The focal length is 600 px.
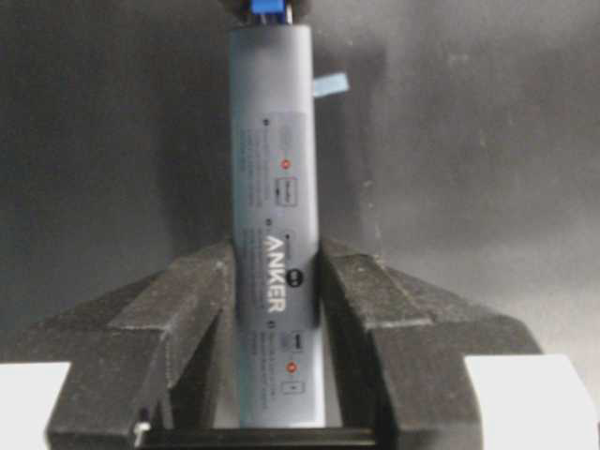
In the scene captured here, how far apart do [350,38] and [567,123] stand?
0.089 meters

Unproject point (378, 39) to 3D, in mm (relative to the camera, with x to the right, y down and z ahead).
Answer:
(35, -72, 236)

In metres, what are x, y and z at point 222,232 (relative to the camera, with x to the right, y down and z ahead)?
(-0.026, 0.004, 0.229)

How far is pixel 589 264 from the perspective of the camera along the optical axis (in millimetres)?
215

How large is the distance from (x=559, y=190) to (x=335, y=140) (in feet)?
0.280

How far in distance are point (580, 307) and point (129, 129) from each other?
18.4 cm

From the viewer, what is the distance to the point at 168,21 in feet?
0.809

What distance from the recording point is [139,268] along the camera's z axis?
0.231 m

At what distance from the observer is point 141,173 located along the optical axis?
0.779ft

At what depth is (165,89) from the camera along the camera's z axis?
0.242 m

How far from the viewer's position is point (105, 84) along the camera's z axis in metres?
0.245

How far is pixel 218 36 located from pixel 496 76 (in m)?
0.111

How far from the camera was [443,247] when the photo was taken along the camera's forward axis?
0.220 meters

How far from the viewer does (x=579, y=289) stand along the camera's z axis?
0.213 m

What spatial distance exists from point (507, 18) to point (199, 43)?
0.403ft

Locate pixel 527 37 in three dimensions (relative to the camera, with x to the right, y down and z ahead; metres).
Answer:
(0.092, -0.071, 0.230)

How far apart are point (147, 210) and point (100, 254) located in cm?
2.5

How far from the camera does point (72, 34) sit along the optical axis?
250mm
